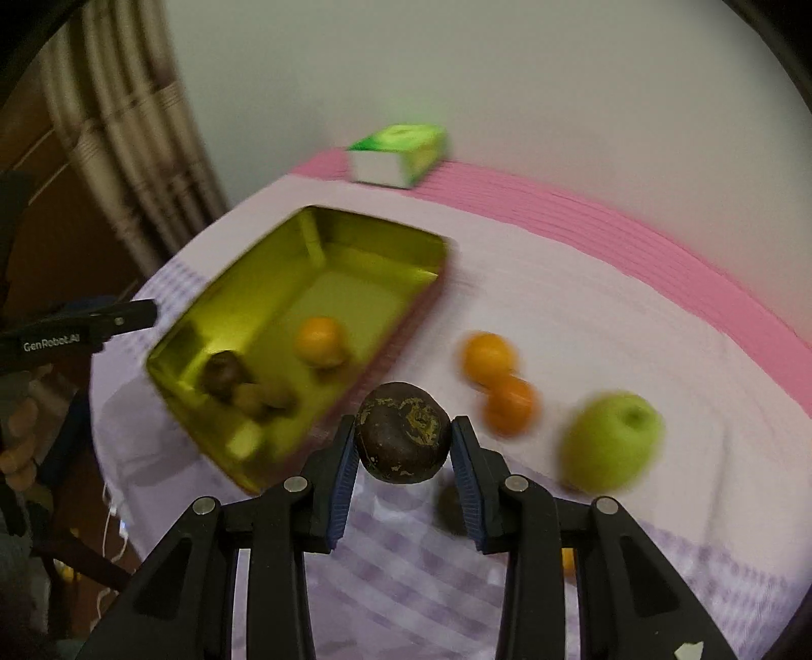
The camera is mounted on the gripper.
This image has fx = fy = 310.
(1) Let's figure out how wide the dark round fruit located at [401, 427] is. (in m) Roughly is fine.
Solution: 0.03 m
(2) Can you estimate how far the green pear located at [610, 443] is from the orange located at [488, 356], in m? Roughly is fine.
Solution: 0.10 m
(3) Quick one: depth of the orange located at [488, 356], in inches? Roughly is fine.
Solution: 8 in
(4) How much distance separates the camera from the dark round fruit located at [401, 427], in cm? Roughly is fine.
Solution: 10 cm
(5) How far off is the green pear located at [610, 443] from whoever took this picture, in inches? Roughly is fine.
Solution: 5 in
